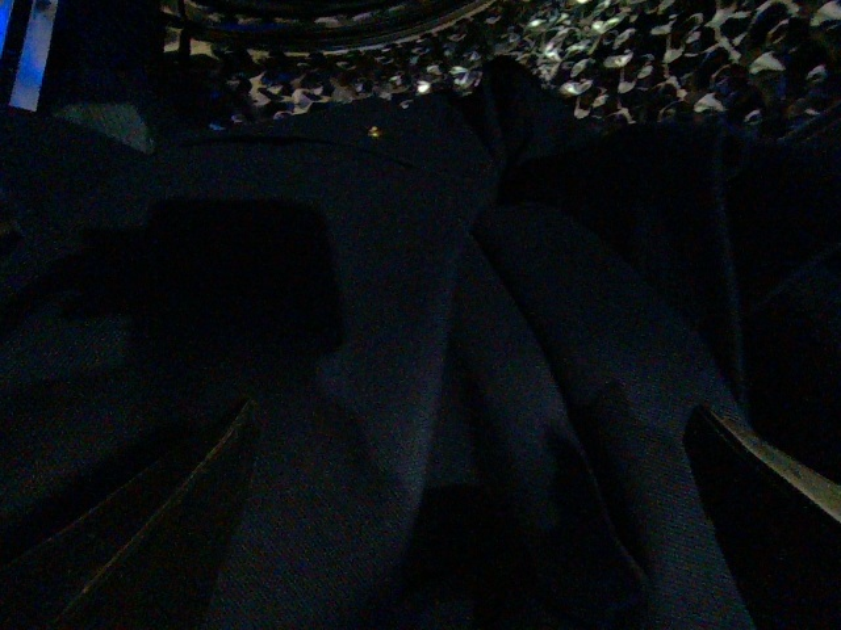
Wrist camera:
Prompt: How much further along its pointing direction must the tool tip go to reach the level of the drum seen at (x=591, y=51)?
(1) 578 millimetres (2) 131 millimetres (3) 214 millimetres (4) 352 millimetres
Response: 4

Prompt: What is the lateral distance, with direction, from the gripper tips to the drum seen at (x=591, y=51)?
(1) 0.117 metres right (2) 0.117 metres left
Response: 1

